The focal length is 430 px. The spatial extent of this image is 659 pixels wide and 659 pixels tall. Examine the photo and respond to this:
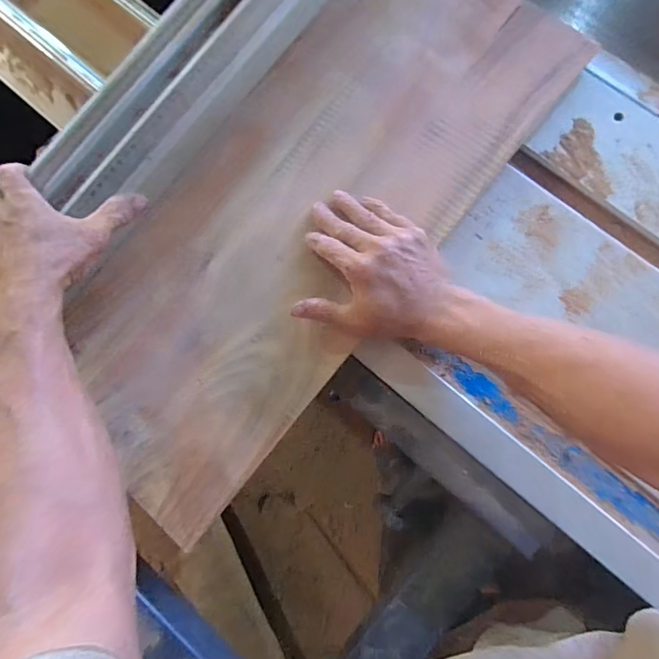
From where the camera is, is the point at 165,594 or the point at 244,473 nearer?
the point at 244,473

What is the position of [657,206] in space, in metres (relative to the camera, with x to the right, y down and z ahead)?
(0.332, -0.125, 0.395)

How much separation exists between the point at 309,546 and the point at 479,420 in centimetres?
103.0

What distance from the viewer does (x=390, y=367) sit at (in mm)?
441

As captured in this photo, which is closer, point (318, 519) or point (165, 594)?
point (165, 594)

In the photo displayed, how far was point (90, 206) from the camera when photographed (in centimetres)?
42.9

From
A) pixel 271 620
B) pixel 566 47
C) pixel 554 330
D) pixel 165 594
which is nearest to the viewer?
pixel 554 330

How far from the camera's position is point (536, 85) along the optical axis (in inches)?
15.69

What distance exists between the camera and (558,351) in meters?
0.311

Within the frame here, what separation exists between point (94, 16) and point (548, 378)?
768 mm

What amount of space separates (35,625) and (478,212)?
1.478 feet

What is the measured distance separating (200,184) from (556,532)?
0.493 m

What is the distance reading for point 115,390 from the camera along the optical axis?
47.6cm

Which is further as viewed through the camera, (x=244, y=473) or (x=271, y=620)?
(x=271, y=620)

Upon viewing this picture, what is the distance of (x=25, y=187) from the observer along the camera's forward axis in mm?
400

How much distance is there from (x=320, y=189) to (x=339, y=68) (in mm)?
134

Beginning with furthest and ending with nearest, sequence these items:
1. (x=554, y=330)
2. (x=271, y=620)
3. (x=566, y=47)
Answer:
1. (x=271, y=620)
2. (x=566, y=47)
3. (x=554, y=330)

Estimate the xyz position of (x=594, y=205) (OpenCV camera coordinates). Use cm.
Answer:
(27.3, -12.8, 40.9)

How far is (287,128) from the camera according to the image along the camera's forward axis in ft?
1.460

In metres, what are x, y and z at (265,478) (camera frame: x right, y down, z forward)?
(-0.179, 0.421, 1.306)

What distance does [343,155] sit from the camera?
17.32 inches

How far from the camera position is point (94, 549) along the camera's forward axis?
1.005 feet

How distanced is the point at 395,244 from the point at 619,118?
0.920ft
